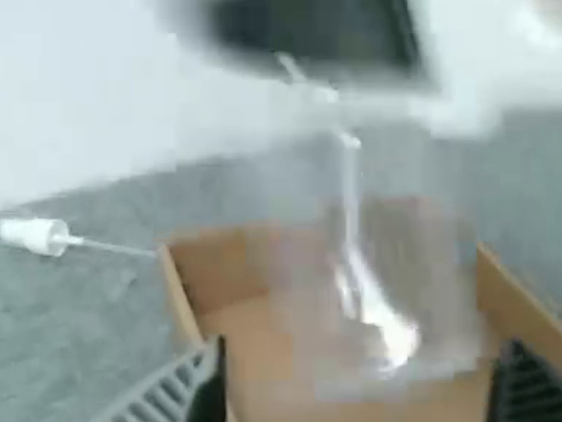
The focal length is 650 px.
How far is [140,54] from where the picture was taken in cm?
56.6

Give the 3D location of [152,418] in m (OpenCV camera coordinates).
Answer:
(-0.020, 0.032, 0.099)

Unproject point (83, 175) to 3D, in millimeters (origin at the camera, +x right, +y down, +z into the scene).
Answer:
(-181, -32, 601)

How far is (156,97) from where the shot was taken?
1.940ft

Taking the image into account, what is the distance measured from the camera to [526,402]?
97 millimetres

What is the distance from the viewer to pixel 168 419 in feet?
0.33

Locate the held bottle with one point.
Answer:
(363,285)

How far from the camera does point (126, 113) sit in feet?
1.93

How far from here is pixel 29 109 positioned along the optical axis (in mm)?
554

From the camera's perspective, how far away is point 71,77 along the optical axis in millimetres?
554

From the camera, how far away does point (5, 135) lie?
558 millimetres
